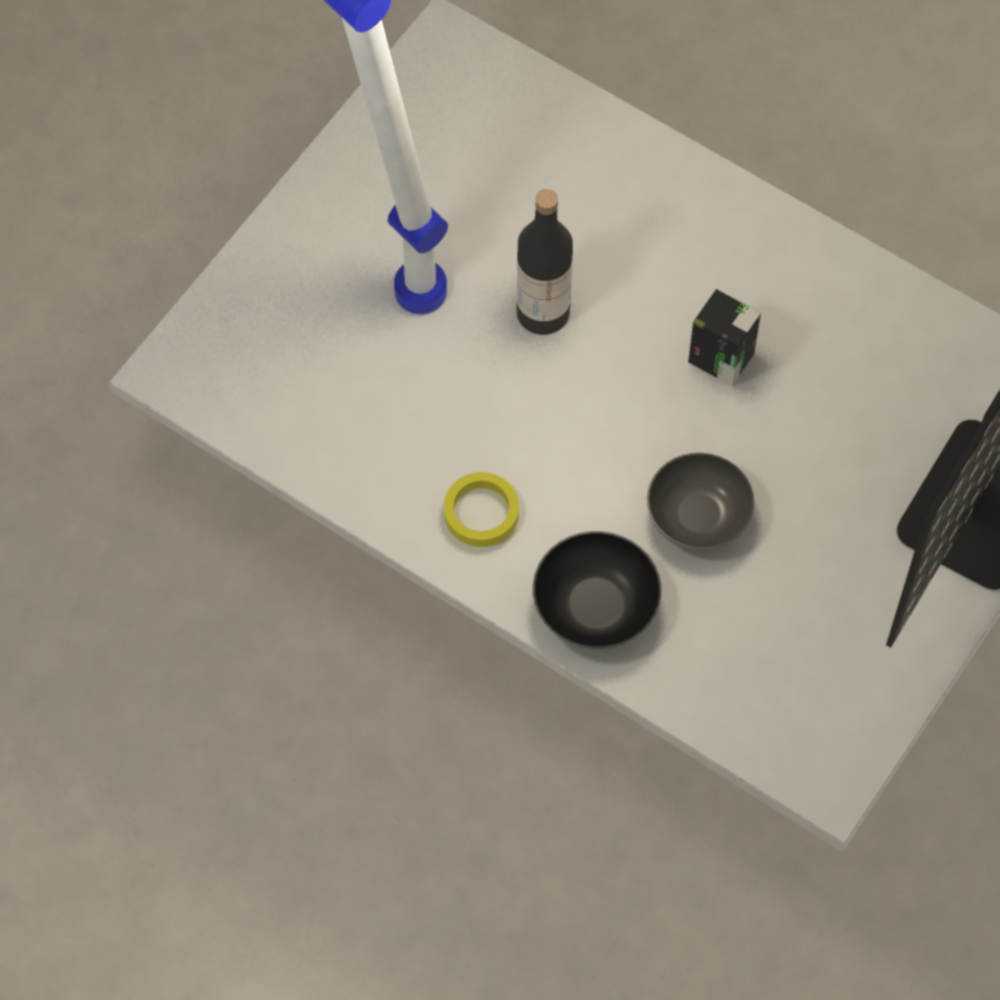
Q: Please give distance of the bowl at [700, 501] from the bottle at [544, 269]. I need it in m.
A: That's roughly 0.38 meters.
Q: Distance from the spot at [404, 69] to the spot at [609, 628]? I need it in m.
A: Looks like 0.95 meters.
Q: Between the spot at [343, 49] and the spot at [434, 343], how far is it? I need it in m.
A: The distance is about 1.16 meters.
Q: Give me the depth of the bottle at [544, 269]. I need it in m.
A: The camera is 3.96 meters from the bottle at [544, 269].
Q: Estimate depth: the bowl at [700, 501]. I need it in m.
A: 4.00 meters or so.
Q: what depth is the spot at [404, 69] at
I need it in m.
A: It's 4.32 meters away.
